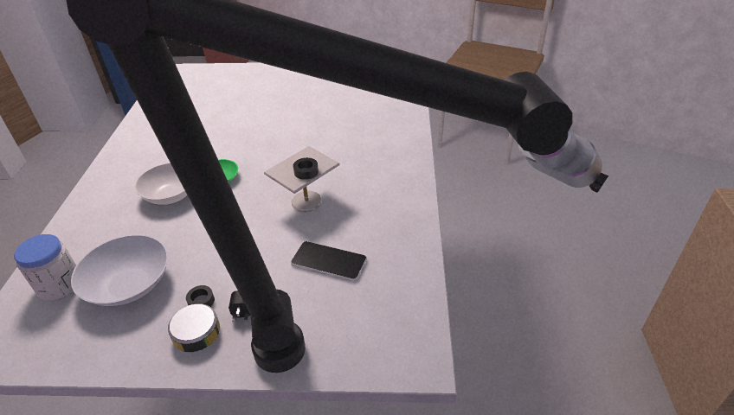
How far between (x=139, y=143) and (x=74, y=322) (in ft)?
1.942

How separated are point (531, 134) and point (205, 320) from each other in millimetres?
643

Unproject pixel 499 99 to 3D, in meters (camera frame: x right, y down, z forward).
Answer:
(0.148, -0.120, 0.588)

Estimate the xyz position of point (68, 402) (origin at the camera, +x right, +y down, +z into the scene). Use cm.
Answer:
(-104.6, 68.5, 185.0)

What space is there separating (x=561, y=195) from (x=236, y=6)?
235.1cm

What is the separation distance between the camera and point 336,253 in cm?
108.1

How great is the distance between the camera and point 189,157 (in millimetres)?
603

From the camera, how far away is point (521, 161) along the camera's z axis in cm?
281.6

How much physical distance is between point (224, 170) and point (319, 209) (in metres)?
0.289

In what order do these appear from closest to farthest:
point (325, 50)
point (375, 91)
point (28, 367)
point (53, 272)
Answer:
point (325, 50), point (375, 91), point (28, 367), point (53, 272)

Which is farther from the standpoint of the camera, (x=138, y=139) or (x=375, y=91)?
(x=138, y=139)

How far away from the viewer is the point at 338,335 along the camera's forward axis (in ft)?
3.084

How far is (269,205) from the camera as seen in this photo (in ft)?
3.985

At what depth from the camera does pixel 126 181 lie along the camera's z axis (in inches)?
51.12

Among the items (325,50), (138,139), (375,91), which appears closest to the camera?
(325,50)

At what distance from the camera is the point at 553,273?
222.1cm

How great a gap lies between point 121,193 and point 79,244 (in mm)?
174

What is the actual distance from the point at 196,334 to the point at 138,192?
0.442 metres

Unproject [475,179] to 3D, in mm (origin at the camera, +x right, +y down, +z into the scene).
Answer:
(559, -145, 2713)

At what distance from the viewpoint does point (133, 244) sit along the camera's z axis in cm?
108.4

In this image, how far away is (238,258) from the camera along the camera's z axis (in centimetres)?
72.0

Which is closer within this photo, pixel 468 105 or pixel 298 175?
pixel 468 105
